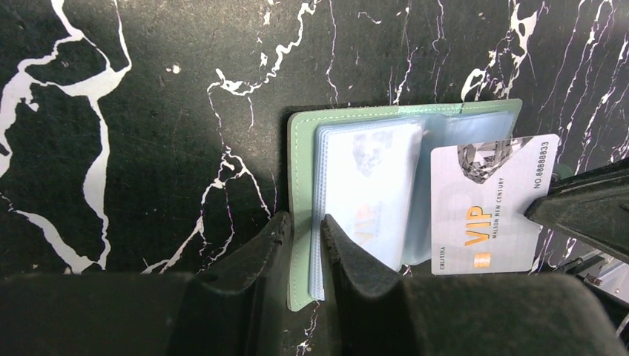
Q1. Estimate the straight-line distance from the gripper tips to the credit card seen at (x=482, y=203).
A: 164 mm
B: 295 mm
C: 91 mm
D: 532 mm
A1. C

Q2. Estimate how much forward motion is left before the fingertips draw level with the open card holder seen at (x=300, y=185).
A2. 7 mm

